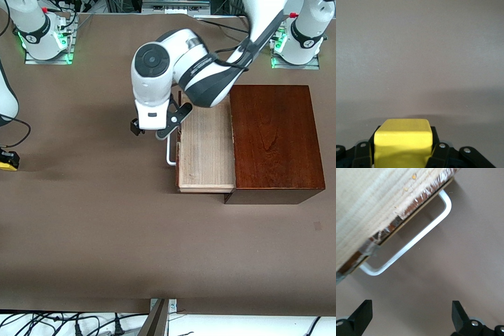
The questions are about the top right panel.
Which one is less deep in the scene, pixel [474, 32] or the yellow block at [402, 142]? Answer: yellow block at [402, 142]
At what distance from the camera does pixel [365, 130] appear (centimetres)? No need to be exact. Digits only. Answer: 21
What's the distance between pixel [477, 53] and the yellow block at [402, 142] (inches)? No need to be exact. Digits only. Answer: 6
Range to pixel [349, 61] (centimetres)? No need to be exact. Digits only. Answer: 20
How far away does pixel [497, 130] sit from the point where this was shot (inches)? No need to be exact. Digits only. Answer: 8
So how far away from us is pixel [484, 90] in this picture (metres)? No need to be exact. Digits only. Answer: 0.20
